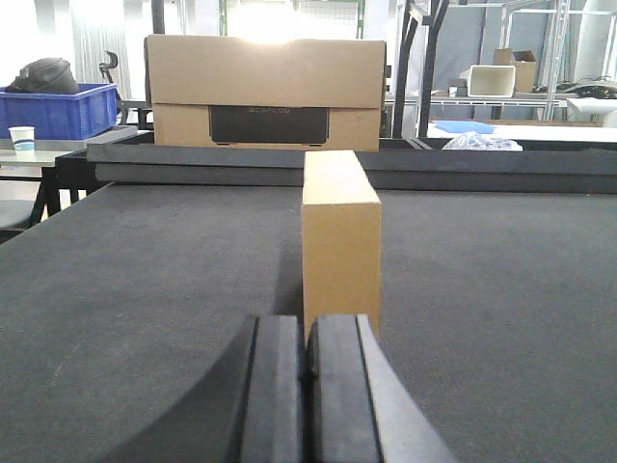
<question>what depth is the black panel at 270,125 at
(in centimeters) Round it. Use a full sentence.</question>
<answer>From where the picture was taken, the black panel at 270,125 is about 100 cm away.</answer>
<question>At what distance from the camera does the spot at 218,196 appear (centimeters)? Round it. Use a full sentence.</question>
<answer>Along the camera's viewing axis, the spot at 218,196 is 92 cm out.</answer>
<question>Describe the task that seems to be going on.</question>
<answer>The gripper seems to be lined up to pick up or handle a cardboard-coloured box on a dark surface.</answer>
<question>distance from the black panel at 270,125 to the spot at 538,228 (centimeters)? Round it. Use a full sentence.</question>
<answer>The black panel at 270,125 and the spot at 538,228 are 54 cm apart.</answer>
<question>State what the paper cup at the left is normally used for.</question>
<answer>It is normally used for holding a drink.</answer>
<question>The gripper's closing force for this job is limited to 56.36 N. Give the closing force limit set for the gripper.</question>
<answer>56.36 N</answer>
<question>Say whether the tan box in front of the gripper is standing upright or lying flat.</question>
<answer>The tan box is standing upright.</answer>
